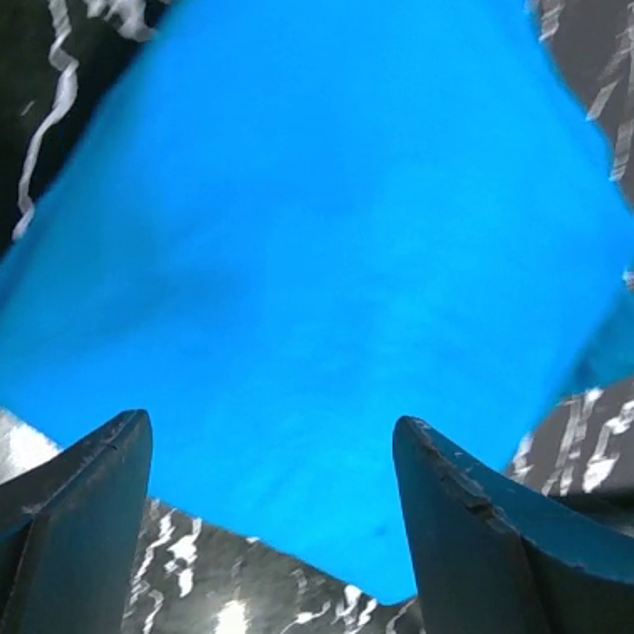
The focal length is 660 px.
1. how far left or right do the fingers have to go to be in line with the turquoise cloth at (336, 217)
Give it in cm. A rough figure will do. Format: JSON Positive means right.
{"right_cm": 2}
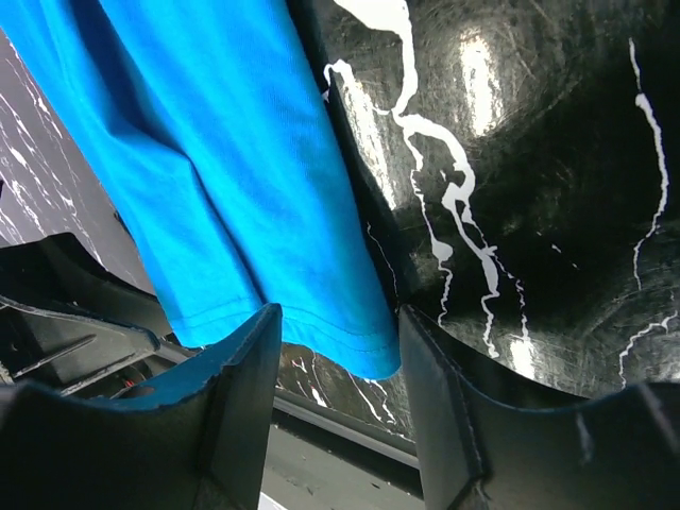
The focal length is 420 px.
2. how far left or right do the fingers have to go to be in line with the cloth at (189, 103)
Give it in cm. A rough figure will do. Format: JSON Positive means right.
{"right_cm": -5}
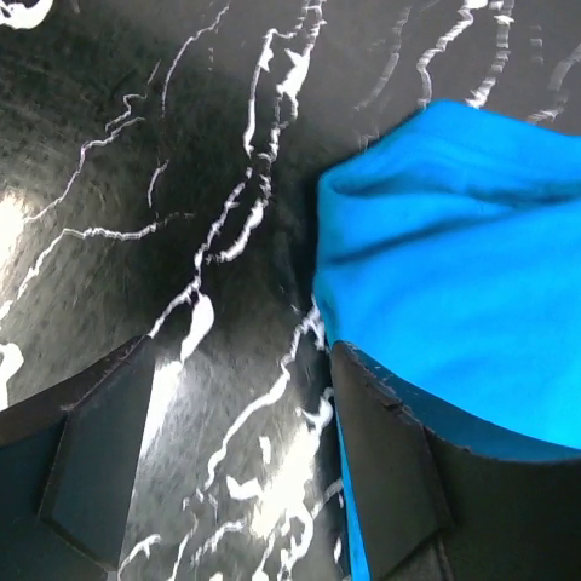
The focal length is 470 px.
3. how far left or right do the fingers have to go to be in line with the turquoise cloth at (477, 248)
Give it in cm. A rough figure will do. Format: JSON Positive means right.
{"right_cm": 9}
